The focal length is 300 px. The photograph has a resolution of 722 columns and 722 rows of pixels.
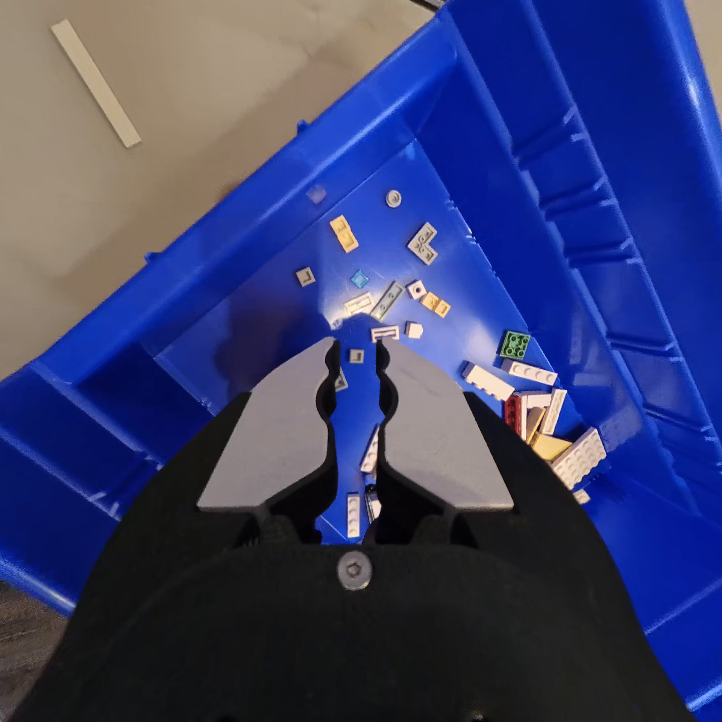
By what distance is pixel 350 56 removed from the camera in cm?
14.5

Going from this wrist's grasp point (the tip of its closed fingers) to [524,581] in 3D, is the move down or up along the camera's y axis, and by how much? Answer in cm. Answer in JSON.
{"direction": "down", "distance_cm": 4.4}

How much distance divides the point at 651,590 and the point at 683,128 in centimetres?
22.4

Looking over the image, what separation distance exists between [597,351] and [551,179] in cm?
9.0

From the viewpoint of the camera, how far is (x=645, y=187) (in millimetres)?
91

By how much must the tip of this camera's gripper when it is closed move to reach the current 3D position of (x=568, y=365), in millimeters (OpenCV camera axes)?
(126, 11, 37)

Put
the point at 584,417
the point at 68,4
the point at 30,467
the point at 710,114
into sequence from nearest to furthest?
the point at 710,114 < the point at 30,467 < the point at 68,4 < the point at 584,417

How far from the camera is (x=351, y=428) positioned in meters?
0.19

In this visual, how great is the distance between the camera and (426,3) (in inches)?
5.65

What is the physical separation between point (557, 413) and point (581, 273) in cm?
10.7

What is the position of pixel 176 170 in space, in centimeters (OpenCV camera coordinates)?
(-9.0, -9.3, 14.8)

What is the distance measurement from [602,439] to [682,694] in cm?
12.3

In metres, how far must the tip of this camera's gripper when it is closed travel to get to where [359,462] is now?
0.09

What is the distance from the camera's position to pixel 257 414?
87mm

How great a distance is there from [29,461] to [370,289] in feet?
0.50

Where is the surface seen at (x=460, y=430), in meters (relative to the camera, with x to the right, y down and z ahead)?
(0.027, 0.019, 0.082)

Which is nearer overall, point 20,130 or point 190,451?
point 190,451

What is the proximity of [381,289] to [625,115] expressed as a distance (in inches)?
4.40

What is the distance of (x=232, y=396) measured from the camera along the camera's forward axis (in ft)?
0.58

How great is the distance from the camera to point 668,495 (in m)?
0.19

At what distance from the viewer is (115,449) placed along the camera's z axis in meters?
0.12

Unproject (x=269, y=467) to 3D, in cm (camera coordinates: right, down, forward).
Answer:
(-2.2, 2.5, 7.2)

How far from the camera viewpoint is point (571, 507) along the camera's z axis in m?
0.06

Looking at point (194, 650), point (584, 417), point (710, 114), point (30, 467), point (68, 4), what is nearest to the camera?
point (194, 650)

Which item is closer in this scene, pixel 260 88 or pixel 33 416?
pixel 33 416

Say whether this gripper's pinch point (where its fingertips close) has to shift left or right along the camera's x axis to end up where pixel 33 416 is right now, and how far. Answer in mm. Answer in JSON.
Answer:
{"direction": "left", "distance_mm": 113}
